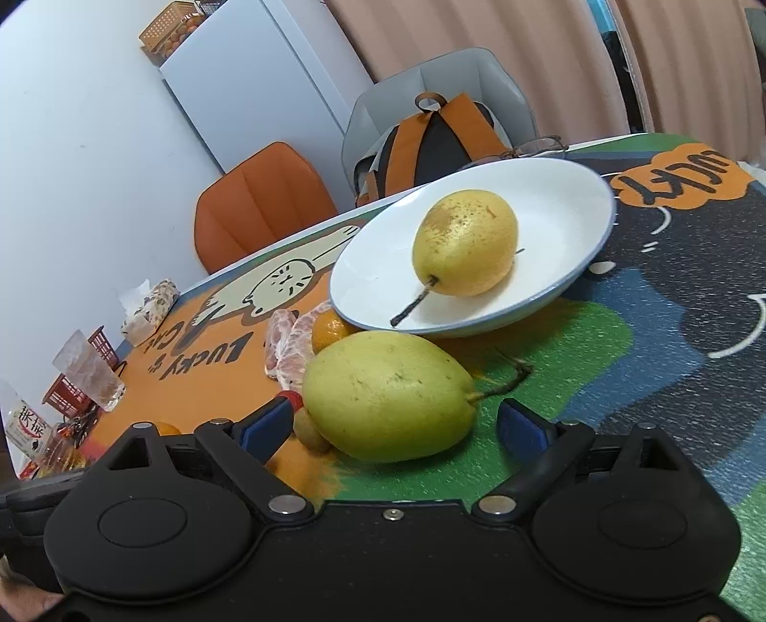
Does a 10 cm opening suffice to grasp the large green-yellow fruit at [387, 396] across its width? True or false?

True

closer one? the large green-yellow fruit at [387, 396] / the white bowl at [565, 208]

The large green-yellow fruit

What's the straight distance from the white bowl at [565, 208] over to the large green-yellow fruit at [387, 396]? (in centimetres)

About 18.8 cm

